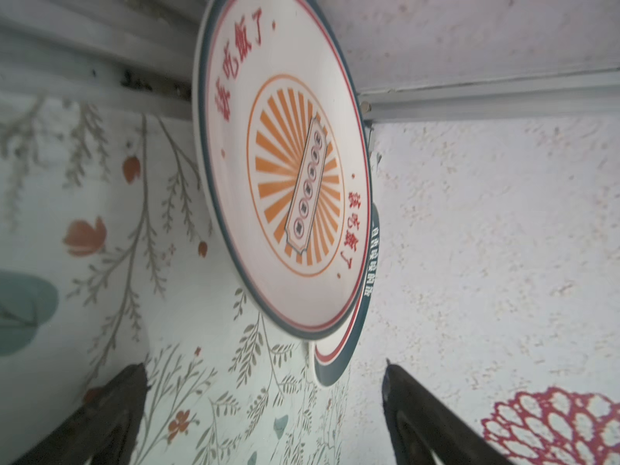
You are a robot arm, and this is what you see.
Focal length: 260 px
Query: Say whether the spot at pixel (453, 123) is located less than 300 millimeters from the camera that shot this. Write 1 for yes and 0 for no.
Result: 0
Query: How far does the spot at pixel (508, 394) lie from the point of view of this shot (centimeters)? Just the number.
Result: 38.3
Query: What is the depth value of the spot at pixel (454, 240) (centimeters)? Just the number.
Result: 37.7
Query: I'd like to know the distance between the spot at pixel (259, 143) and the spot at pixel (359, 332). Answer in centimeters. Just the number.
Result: 27.8
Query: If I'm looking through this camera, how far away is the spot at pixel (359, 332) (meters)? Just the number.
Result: 0.336
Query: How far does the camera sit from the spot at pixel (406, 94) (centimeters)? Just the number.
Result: 33.4
